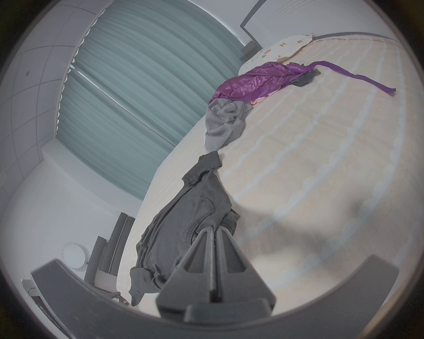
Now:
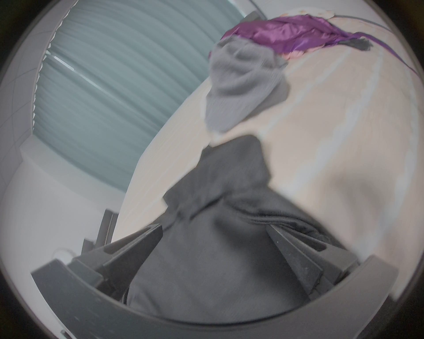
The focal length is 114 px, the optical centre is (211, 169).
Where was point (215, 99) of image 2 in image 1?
[209, 136]
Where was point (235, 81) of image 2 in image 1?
[216, 129]
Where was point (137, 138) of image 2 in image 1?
[155, 151]
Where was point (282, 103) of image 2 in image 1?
[237, 139]
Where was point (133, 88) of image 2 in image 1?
[154, 109]
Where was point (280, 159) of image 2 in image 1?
[227, 164]
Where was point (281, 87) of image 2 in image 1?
[236, 131]
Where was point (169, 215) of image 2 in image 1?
[184, 192]
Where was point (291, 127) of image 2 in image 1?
[235, 151]
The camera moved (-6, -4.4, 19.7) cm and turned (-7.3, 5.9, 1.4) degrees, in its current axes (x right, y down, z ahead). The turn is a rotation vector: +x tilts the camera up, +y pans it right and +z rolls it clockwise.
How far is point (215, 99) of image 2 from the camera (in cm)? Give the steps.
Match in image 1: (209, 136)
Lens distortion: too large to triangulate
Estimated depth ≈ 18.5 cm
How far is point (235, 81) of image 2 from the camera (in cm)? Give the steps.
Match in image 1: (216, 129)
Lens distortion: too large to triangulate
Estimated depth ≈ 14.3 cm
